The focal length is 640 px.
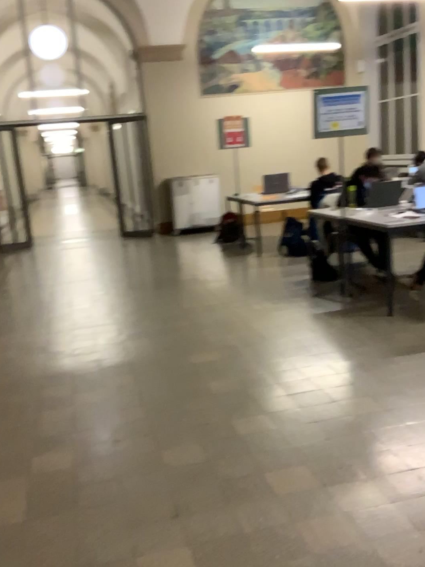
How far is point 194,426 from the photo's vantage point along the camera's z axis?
3331 millimetres

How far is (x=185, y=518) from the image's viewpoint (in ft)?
8.09

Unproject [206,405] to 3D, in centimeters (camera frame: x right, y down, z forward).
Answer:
(-3, 69, 359)

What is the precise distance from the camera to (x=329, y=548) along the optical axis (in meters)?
2.20

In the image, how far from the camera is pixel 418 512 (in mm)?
2357

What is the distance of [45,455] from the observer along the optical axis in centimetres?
312

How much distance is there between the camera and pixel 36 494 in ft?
9.01

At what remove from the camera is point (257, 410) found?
3.45m

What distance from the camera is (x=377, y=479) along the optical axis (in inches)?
103

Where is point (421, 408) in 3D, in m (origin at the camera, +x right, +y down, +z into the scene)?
(1.08, 0.64, 3.28)

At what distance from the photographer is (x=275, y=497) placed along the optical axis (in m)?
2.55

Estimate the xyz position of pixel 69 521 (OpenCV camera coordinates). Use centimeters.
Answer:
(-57, 94, 252)

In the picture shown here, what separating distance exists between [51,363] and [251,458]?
2.12 metres

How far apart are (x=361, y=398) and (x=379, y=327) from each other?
1.36 m
